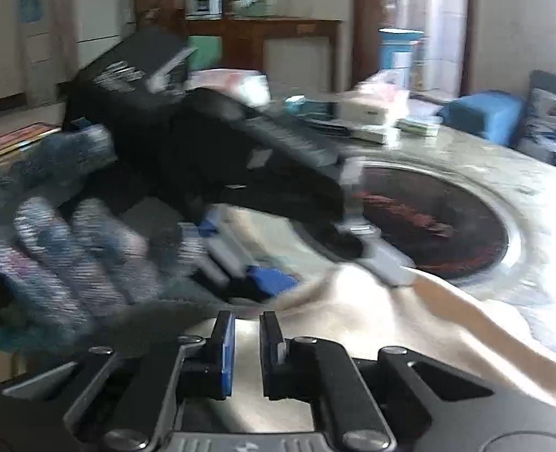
<question>Point (372, 405) or point (484, 82): which one is farther away from the camera? Use a full sentence.</question>
<answer>Of point (372, 405) and point (484, 82), the more remote from the camera is point (484, 82).</answer>
<question>What's the 3D distance point (484, 82) to point (137, 411)? Tell me briefly.</question>
<answer>Straight-line distance, point (484, 82) to point (137, 411): 92.4 inches.</answer>
<question>Depth-wise, which is further back, point (193, 370) or point (194, 172)? Use a full sentence.</question>
<answer>Comparing how far point (193, 370) and point (194, 172) are from the camera, the farther is point (194, 172).</answer>
<question>Work out which of point (533, 22) and point (137, 411) is closer to the camera. Use a full sentence.</question>
<answer>Of point (533, 22) and point (137, 411), the camera is closer to point (137, 411).</answer>
<question>How far does point (467, 9) lie from the point of view of this shot? Use a full sentence.</question>
<answer>From the viewpoint of this photo, point (467, 9) is 72.6 inches away.</answer>
<question>For the log: distance between point (194, 172) and point (467, 9)? Use a full sentence.</question>
<answer>The 3D distance between point (194, 172) and point (467, 9) comes to 90.6 inches.</answer>
